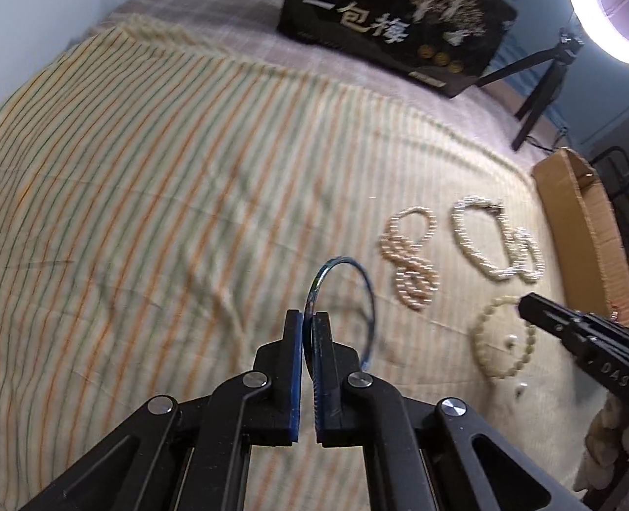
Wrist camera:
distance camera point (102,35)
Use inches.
6.6

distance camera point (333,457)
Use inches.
5.8

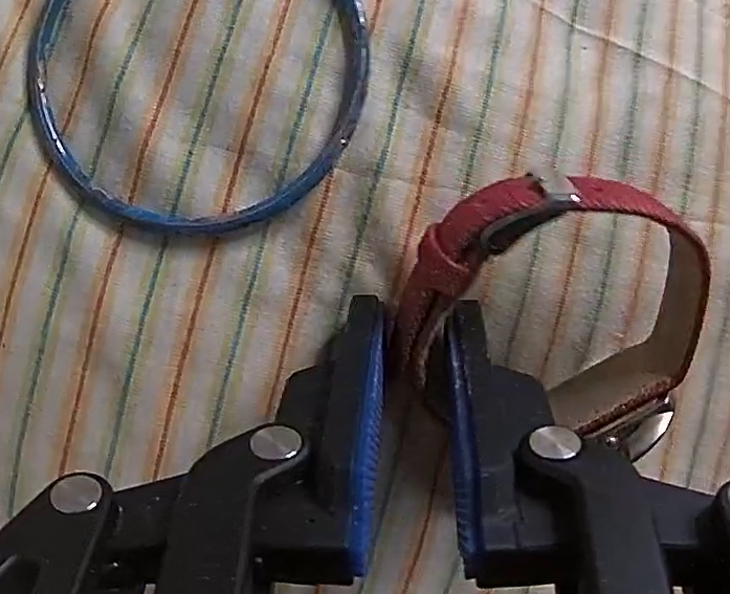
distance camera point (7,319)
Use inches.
4.5

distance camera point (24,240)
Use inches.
4.5

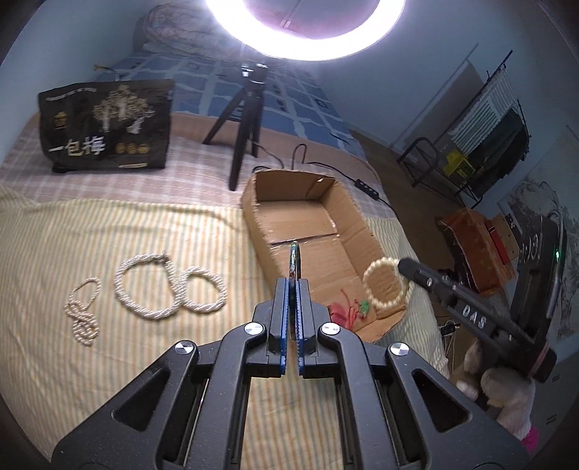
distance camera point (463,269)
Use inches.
50.1

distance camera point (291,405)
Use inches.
7.9

